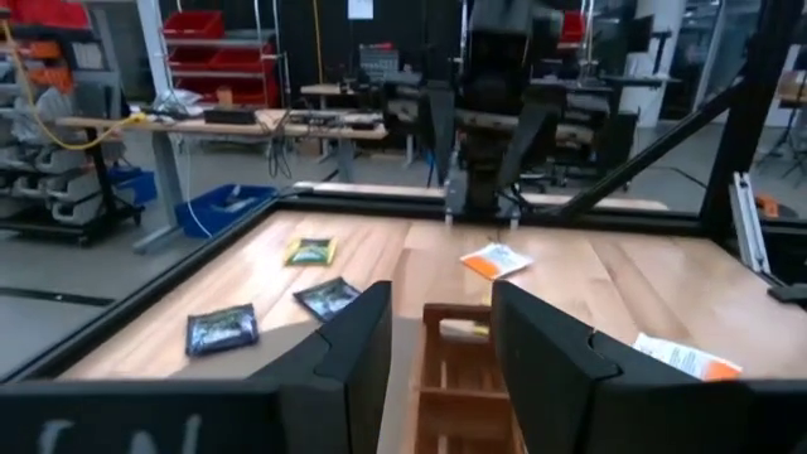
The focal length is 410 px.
Q1. After a 300 millimeters push forward along its pointing axis, is the end effector still shy of the wooden tray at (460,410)?
A1. no

Q2. Looking at the image, how far left or right of the fingertips is the wooden tray?
A2. right: 26 millimeters

